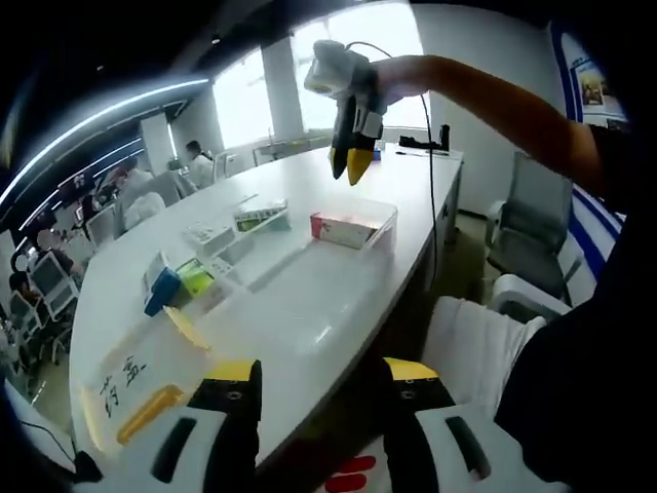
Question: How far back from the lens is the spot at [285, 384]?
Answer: 0.178 m

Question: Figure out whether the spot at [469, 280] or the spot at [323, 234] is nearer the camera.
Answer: the spot at [323, 234]

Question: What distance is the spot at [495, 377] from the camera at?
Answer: 0.215 m

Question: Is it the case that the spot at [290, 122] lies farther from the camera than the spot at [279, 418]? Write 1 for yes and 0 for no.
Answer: 1

